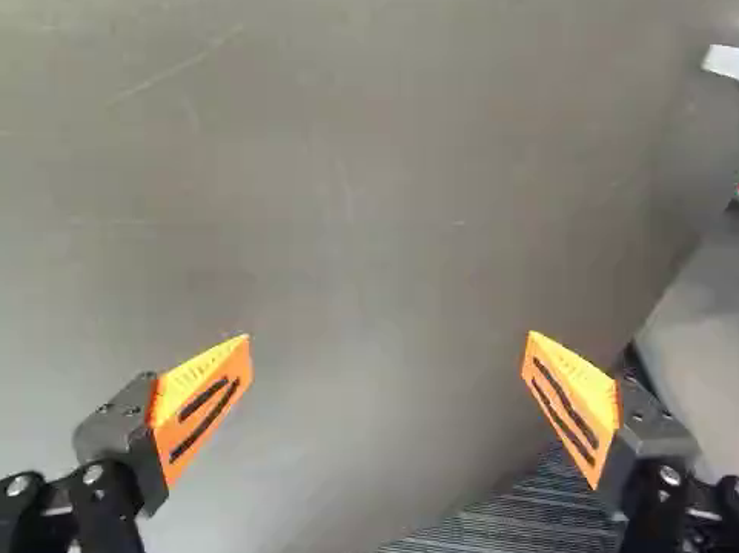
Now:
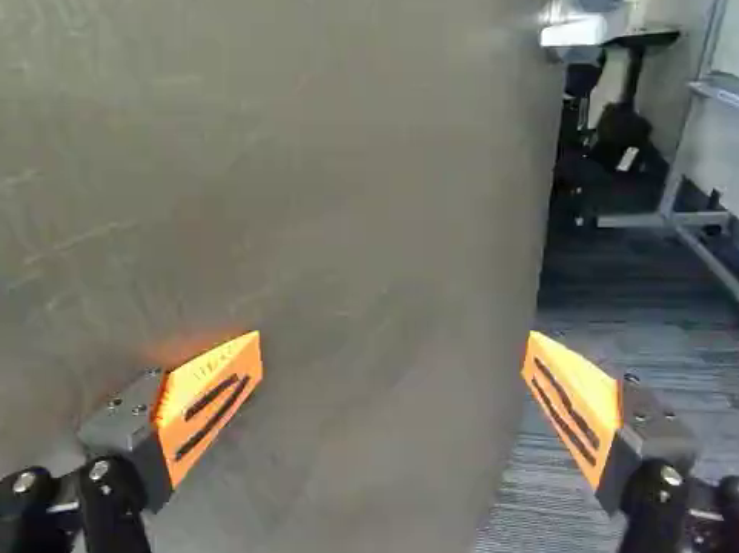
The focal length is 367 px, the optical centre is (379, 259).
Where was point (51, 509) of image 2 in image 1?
on the gripper
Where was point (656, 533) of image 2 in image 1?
on the gripper
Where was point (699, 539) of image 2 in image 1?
on the gripper
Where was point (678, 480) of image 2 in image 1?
on the gripper
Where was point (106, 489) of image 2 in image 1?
on the gripper
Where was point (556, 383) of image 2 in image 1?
on the gripper
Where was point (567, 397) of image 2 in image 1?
on the gripper
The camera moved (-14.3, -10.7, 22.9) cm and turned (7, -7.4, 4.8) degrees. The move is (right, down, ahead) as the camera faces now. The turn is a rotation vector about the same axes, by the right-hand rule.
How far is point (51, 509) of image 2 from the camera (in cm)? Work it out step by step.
Same point in image 1: it moves with the camera, so can't triangulate
Estimated depth ≈ 9.9 cm
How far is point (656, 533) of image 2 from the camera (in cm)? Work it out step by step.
Same point in image 1: it moves with the camera, so can't triangulate
Estimated depth ≈ 8.8 cm
